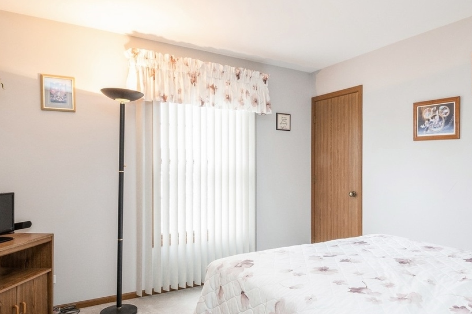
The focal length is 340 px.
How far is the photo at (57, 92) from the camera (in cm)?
276.1
